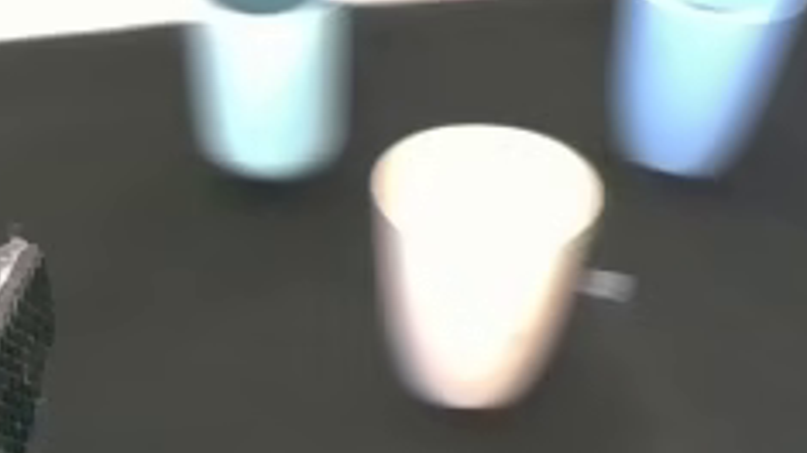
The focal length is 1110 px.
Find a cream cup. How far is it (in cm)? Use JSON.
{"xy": [485, 265], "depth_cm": 41.3}
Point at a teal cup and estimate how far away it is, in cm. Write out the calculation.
Location: (273, 60)
Endpoints: (190, 66), (345, 66)
Span in pixels = 345 - 190 = 155 px
True span ≈ 7.8 cm
Depth = focal length · true span / span in pixels = 1110 · 7.8 / 155 = 55.9 cm
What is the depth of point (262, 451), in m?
0.46
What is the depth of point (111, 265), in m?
0.55
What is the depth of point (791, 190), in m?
0.59
